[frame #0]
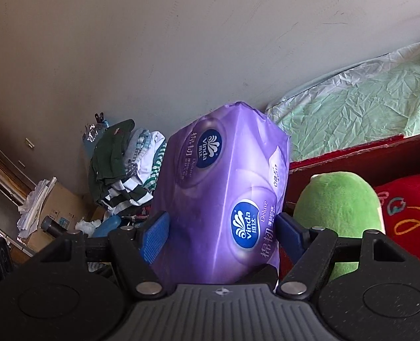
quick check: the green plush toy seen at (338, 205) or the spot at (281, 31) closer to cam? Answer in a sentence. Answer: Measured from the camera, the closer of the green plush toy seen at (338, 205) and the spot at (281, 31) is the green plush toy seen at (338, 205).
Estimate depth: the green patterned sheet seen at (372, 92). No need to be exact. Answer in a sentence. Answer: Along the camera's viewing axis, the green patterned sheet seen at (372, 92) is 0.40m out.
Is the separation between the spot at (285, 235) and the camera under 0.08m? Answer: no
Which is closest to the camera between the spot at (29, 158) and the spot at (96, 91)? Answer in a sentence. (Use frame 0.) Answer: Between the spot at (96, 91) and the spot at (29, 158), the nearer to the camera turns out to be the spot at (96, 91).
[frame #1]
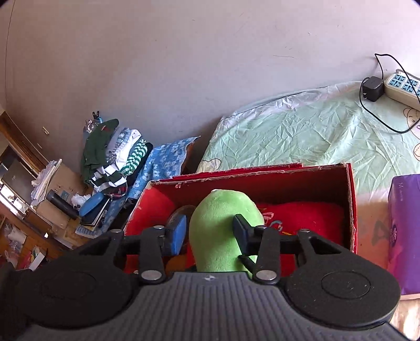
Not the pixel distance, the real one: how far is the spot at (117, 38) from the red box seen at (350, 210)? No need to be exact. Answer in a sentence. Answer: The 3D distance between the spot at (117, 38) and the red box seen at (350, 210) comes to 0.75m.
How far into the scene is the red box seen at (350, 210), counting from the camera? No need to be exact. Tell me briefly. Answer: The depth of the red box seen at (350, 210) is 0.13m.
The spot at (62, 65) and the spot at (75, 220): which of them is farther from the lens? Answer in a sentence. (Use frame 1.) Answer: In terms of distance to the camera, between the spot at (62, 65) and the spot at (75, 220) the larger belongs to the spot at (75, 220).
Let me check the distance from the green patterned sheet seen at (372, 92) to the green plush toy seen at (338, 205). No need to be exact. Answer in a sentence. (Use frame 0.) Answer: The Euclidean distance from the green patterned sheet seen at (372, 92) to the green plush toy seen at (338, 205) measures 0.39m.
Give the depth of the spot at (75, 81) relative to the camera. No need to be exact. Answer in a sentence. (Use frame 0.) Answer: The camera sees the spot at (75, 81) at a depth of 0.80m.
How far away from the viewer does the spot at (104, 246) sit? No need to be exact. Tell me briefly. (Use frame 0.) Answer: The camera is separated from the spot at (104, 246) by 0.08m.
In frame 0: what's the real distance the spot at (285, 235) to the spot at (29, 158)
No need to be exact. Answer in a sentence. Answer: The vector from the spot at (285, 235) to the spot at (29, 158) has a length of 2.03m.
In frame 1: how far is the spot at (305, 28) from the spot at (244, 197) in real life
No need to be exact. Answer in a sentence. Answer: A straight line from the spot at (244, 197) to the spot at (305, 28) would be 0.47m long.
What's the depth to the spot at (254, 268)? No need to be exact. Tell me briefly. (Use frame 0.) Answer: Measured from the camera, the spot at (254, 268) is 0.12m away.
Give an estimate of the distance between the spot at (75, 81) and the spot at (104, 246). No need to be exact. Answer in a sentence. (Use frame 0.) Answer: The direct distance between the spot at (75, 81) and the spot at (104, 246) works out to 0.93m.
